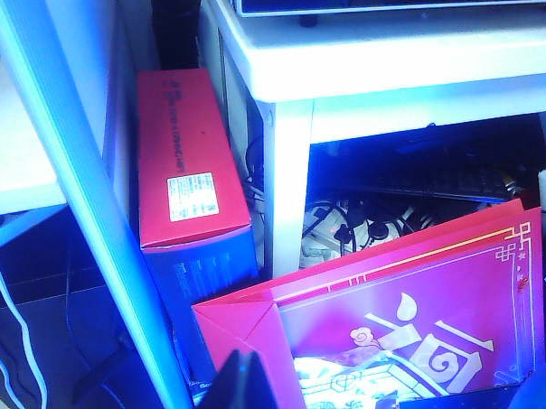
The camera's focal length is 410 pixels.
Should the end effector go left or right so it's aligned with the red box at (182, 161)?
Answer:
From the hand's current position, the red box at (182, 161) is to the left.
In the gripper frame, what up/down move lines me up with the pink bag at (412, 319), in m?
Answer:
The gripper's vertical error to the pink bag at (412, 319), expressed in its own frame, is 0.294 metres down.
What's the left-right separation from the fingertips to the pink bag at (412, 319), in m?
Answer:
In the left-right direction, the pink bag at (412, 319) is displaced from the claw by 0.161 metres to the right.
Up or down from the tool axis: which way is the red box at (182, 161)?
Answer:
To aim directly at the red box at (182, 161), the end effector must shift, in its own frame, down.
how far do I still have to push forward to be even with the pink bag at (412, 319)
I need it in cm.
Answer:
The pink bag at (412, 319) lies ahead of the gripper tips, along the gripper axis, by 29.8 centimetres.
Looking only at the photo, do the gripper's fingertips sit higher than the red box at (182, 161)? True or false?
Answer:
False.
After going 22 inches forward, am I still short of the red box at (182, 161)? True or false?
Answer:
False.
